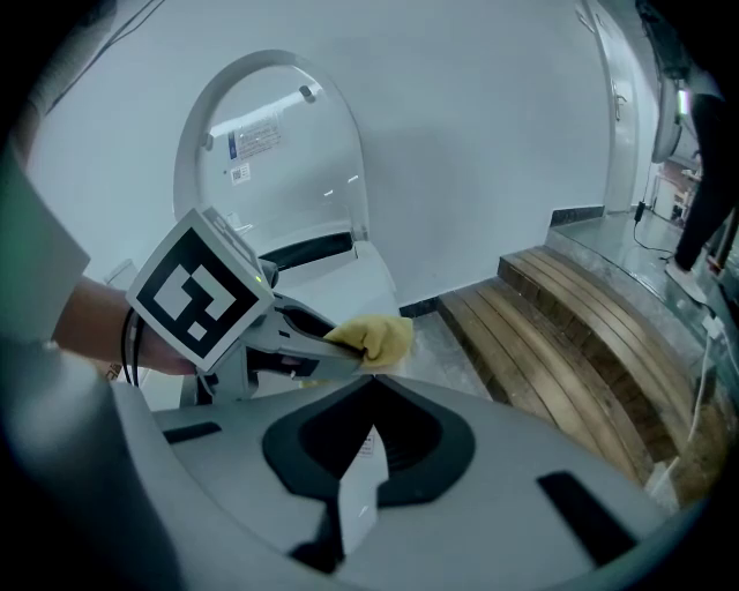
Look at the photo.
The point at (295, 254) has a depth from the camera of 30.9 centimetres.
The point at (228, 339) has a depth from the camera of 7.4 centimetres.
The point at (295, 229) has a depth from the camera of 35.8 centimetres.
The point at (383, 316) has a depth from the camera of 17.2 centimetres.
